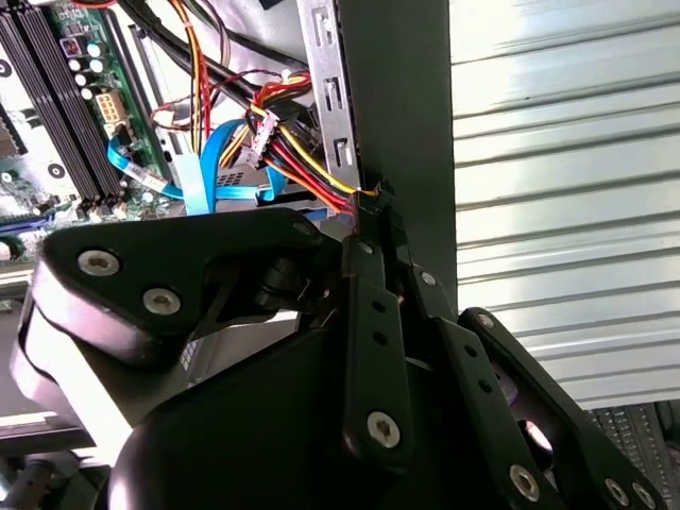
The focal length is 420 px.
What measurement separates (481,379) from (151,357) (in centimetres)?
6.4

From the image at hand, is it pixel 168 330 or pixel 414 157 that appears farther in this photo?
pixel 414 157

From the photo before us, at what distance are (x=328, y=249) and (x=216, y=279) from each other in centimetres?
3.6

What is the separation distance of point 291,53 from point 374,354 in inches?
10.71

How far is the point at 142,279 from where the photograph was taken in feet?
0.247

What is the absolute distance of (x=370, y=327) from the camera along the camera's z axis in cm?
8.7

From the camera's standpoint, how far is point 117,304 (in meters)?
0.069

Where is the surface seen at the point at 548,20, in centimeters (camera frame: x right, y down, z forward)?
(14.6, -16.1, 28.8)

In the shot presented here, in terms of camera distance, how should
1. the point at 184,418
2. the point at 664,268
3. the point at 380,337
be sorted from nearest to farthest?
the point at 184,418 → the point at 380,337 → the point at 664,268

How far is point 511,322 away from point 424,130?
1.097ft

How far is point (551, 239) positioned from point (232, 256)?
362 mm

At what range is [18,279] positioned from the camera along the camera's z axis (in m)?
0.362

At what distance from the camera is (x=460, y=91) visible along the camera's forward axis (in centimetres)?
31.4

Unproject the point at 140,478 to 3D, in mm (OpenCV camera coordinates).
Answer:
(-25, 28, 52)

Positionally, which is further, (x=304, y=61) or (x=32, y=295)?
(x=304, y=61)

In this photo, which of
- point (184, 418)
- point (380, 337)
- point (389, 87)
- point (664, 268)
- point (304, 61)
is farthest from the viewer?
point (664, 268)

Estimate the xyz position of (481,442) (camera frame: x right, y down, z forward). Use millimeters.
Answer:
(25, 33, 72)

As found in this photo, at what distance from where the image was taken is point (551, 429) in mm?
96

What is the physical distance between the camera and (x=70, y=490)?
560 mm

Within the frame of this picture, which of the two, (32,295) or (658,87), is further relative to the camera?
(658,87)

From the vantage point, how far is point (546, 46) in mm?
297

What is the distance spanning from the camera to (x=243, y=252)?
0.097m

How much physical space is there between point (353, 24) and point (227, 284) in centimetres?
9.5
